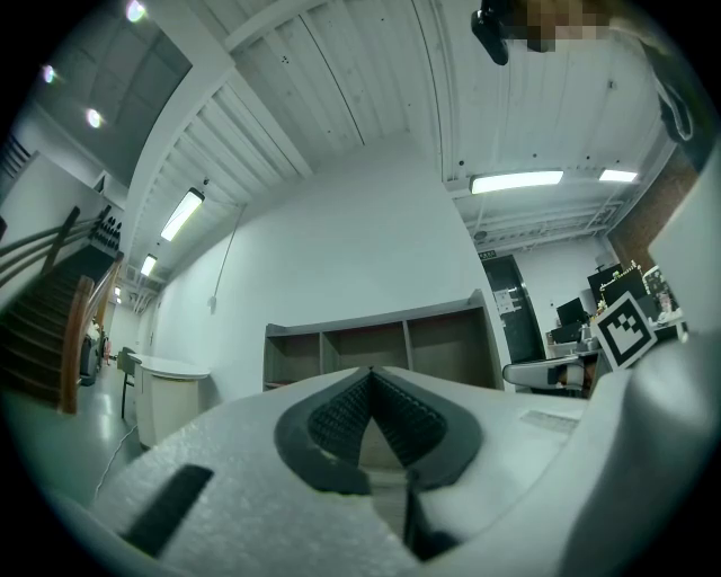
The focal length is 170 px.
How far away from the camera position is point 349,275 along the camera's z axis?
0.810 metres

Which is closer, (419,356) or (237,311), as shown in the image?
(419,356)

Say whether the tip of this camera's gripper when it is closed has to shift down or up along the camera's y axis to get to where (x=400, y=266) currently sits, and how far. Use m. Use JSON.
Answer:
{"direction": "up", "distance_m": 0.145}

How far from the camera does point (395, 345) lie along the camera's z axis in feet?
2.045

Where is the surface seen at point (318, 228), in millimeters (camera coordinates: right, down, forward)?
(-287, -370, 1011)

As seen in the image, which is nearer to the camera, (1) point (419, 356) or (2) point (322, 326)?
(1) point (419, 356)

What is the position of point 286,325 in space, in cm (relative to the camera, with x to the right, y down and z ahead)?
(-40.5, 19.9, 83.4)

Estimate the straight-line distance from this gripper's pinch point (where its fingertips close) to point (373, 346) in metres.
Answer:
0.569

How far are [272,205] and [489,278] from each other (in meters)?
3.683

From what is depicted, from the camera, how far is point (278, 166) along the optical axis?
1.348 m

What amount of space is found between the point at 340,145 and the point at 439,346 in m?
1.704

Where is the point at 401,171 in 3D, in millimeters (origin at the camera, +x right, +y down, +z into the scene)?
(242, -747, 963)

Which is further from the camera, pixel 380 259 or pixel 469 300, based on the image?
pixel 380 259

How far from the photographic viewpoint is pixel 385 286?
72.7cm

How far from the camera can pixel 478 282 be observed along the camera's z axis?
1.956ft

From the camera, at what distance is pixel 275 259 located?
1056 millimetres

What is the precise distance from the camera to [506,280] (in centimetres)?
275.0

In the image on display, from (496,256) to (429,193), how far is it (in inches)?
91.77

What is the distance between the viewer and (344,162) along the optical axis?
4.026 ft

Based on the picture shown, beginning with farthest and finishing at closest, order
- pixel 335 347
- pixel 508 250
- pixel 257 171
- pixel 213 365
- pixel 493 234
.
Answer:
pixel 508 250 > pixel 493 234 > pixel 257 171 > pixel 213 365 > pixel 335 347

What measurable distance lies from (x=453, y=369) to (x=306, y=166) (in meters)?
1.706

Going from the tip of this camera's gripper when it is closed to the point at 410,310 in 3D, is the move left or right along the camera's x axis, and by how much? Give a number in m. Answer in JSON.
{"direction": "right", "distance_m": 0.173}

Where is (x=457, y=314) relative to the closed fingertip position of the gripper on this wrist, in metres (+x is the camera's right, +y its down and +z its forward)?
(0.309, 0.041, 0.419)

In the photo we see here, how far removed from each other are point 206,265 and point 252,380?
5.140 feet

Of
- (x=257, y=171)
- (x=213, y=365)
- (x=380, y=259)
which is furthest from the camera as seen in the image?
(x=257, y=171)

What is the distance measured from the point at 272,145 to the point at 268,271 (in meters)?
1.176

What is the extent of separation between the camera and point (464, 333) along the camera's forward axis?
555 millimetres
